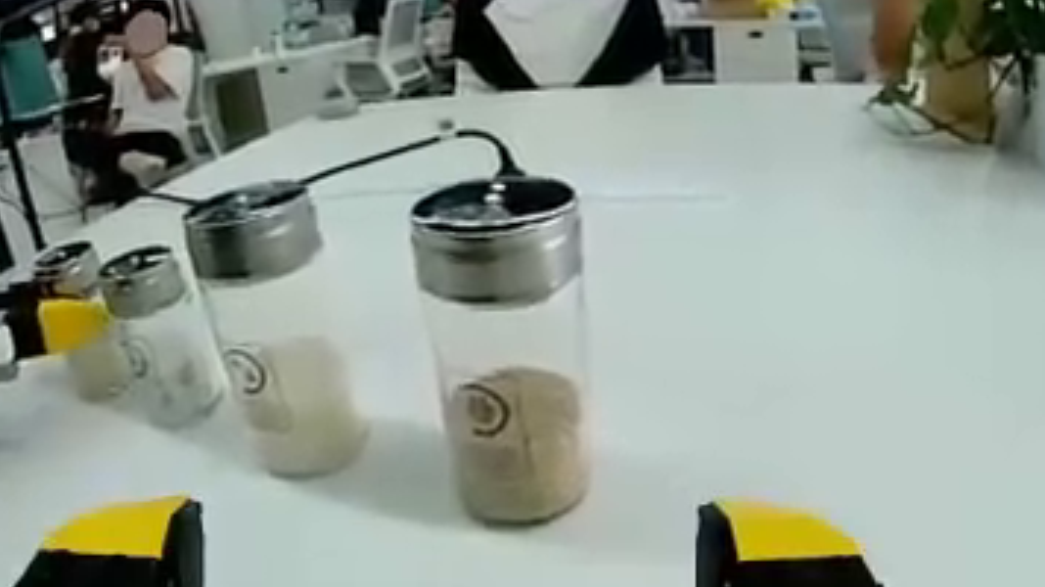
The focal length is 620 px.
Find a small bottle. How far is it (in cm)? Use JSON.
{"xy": [256, 245], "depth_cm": 21.8}
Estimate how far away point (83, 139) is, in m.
2.114
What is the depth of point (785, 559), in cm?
7.7
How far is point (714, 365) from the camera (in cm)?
28.6
